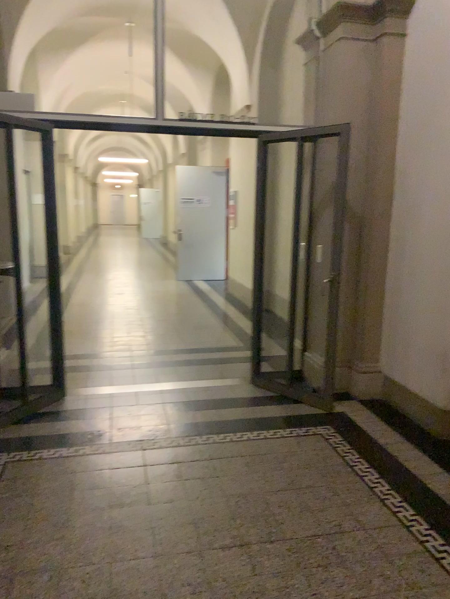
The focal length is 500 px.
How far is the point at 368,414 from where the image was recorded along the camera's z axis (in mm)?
3773

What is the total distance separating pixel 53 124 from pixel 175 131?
92 cm

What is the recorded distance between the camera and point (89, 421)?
3545 millimetres

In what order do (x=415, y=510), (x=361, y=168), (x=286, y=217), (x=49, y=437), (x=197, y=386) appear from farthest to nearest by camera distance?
(x=286, y=217) > (x=197, y=386) > (x=361, y=168) > (x=49, y=437) > (x=415, y=510)

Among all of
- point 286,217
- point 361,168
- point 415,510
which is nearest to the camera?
point 415,510

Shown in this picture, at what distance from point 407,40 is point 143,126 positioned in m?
2.04

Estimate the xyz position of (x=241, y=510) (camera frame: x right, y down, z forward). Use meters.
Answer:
(0.09, 1.11, 2.55)

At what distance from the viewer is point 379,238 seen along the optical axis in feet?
12.9

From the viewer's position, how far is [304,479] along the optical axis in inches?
112

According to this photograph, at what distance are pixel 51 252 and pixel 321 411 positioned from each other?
2.38 meters

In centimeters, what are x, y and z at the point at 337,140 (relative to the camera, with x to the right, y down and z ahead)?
(81, -109, 356)

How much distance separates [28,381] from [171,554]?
2286 millimetres

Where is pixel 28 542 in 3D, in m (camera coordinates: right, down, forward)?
(-0.89, 1.14, 2.26)

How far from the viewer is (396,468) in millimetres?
2965

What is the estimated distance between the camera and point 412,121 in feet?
11.9

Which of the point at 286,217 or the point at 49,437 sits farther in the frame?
the point at 286,217

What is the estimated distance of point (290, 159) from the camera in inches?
185

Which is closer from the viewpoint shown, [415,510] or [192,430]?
[415,510]

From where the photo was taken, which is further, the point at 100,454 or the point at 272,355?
the point at 272,355

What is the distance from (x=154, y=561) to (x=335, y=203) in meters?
2.54

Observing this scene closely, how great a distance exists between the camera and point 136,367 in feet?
15.3

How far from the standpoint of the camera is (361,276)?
4066 mm

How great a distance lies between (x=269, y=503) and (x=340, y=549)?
1.49 ft
